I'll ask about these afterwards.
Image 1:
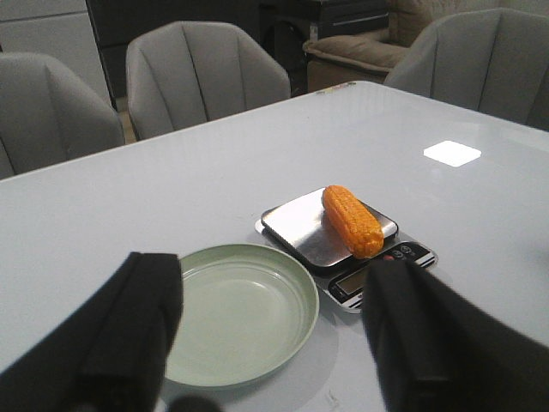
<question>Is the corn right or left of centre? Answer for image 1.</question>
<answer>right</answer>
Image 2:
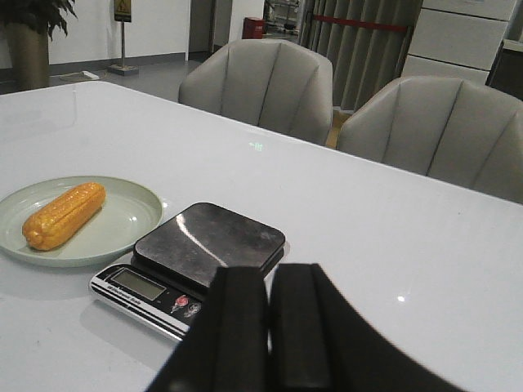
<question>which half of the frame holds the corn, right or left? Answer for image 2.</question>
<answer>left</answer>
